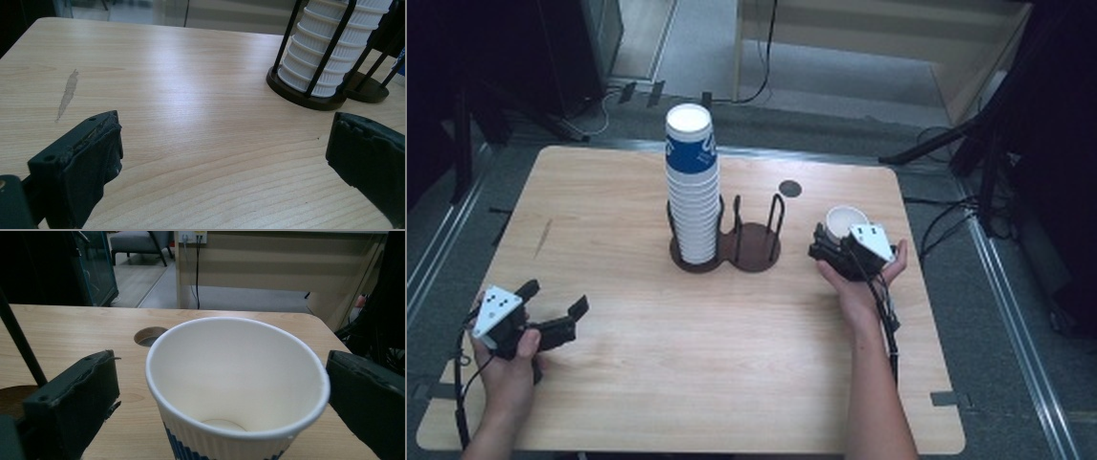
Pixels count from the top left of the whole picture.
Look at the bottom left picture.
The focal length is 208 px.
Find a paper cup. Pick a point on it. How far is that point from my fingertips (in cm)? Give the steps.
Where the fingertips would meet: at (218, 357), depth ≈ 11.2 cm
Paper cup: at (238, 388), depth ≈ 14.3 cm
Ahead = object depth - fingertip depth = 14.3 - 11.2 = 3.1 cm
Right of the fingertips ≈ 1.6 cm
Down from the fingertips ≈ 2.4 cm
Distance = √(ahead² + right² + down²) = √(3.1² + 1.6² + 2.4²) = 4.2 cm
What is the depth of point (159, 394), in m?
0.075
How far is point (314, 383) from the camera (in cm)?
7.7
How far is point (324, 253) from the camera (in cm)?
125.4
